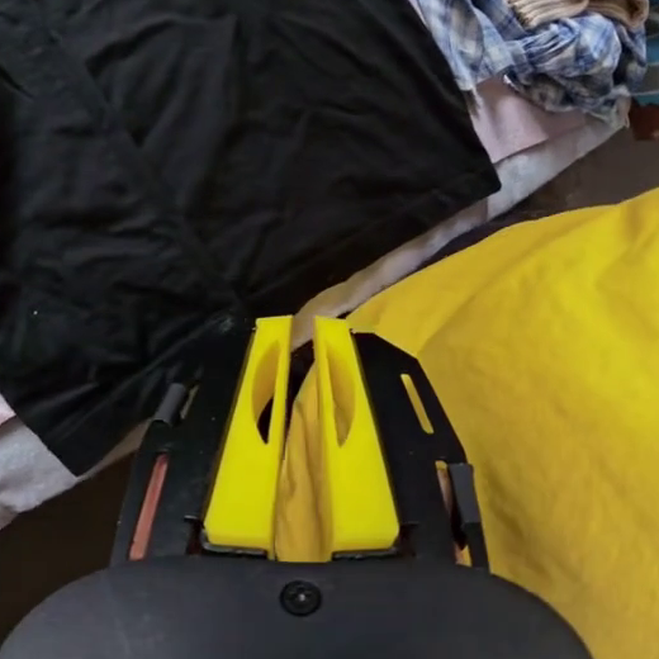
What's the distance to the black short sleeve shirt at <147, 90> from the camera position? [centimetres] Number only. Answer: 19.2
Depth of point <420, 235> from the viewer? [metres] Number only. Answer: 0.334
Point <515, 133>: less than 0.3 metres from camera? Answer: no
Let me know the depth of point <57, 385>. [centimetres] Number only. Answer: 19.0
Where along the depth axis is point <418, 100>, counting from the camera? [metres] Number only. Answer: 0.313
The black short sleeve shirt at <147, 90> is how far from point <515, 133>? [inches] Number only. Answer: 17.7
